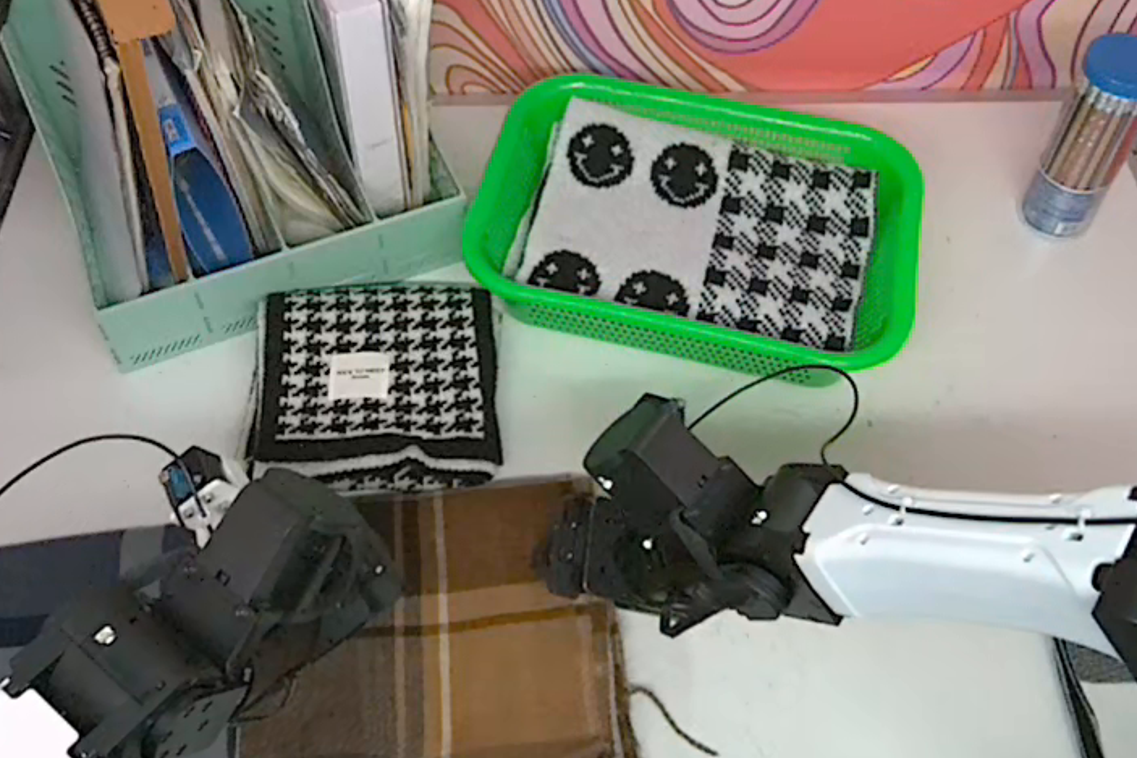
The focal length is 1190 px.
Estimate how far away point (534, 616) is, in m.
0.852
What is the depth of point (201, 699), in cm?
54.3
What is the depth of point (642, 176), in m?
1.087
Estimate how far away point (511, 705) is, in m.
0.819
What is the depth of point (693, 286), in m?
1.016
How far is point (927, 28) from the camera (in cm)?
120.6
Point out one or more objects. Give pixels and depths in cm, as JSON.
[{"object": "smiley checkered white black scarf", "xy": [647, 212], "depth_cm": 108.0}, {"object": "brown cardboard folder", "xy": [139, 15], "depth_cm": 81.4}, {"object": "green plastic basket", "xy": [741, 230], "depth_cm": 105.7}, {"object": "clear tube with blue cap", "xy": [1124, 76], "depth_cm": 98.1}, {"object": "mint green file organizer", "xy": [238, 92], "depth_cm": 92.8}]
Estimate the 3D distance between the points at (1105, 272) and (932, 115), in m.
0.238
